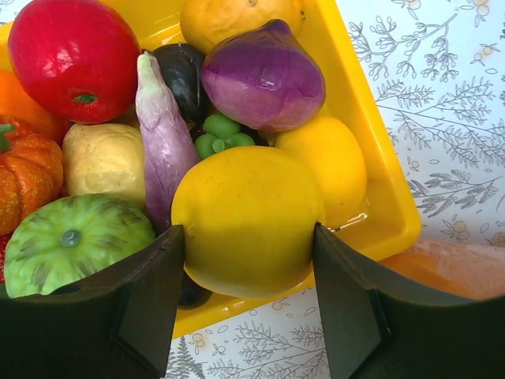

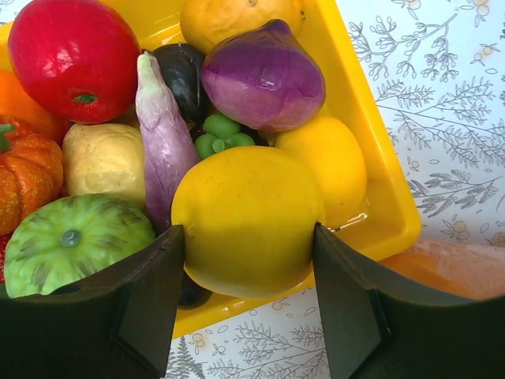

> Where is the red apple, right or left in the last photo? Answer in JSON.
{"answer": "left"}
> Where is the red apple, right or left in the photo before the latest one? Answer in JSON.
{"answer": "left"}
